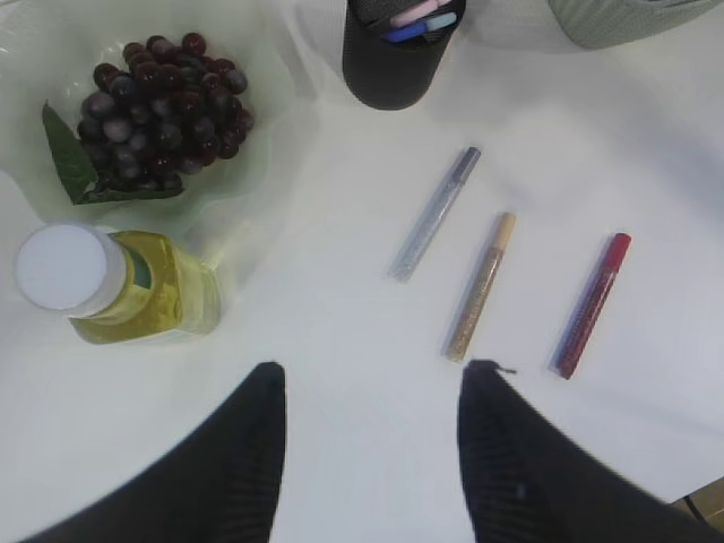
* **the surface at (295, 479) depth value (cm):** 41.9
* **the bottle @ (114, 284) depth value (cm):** 24.6
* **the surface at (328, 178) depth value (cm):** 46.2
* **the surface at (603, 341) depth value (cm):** 45.8
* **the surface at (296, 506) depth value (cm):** 41.6
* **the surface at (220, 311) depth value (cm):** 43.5
